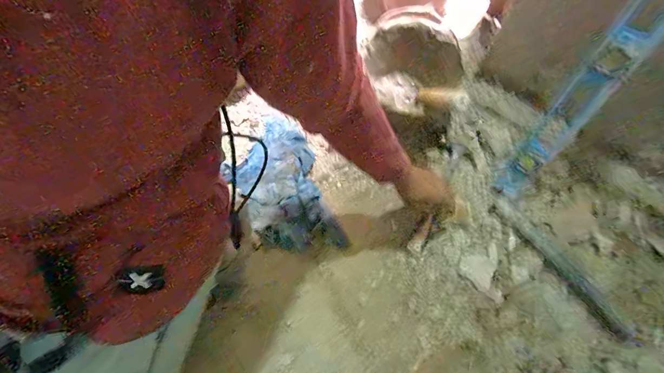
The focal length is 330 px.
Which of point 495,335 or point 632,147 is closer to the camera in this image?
point 495,335

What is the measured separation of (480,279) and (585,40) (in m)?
0.492

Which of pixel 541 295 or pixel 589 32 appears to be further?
pixel 541 295

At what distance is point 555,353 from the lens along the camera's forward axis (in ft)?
2.068

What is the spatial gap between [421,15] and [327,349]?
2.478 ft

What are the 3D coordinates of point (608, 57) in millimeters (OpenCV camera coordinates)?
(482, -225, 577)

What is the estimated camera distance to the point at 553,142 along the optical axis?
784mm

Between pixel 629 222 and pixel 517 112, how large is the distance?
0.349 m

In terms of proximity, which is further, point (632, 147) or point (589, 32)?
point (632, 147)

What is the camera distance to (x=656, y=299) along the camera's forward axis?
0.643m

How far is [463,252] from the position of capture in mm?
694

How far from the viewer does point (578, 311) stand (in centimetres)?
65.1

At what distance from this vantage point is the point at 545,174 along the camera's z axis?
0.786 metres

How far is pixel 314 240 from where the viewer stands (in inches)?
27.87

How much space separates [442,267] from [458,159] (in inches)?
10.23

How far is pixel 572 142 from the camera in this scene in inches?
30.00

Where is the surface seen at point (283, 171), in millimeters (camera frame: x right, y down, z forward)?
(-110, -34, 752)

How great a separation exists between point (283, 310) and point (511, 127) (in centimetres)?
68.2

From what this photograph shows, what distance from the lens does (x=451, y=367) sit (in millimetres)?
611

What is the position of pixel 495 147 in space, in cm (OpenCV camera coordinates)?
(40.1, -9.5, 81.1)

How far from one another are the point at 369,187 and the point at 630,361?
59.4 centimetres
